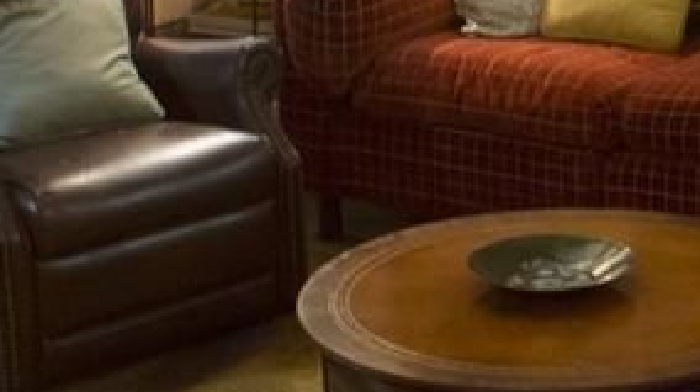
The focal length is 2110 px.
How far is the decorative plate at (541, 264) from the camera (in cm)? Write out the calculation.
Edge pixels: (467, 264), (633, 264)
True span: about 27.8 cm
Span in pixels = 633 - 467 = 166 px
Depth = focal length * true span / span in pixels = 2110 * 27.8 / 166 = 353.4 cm
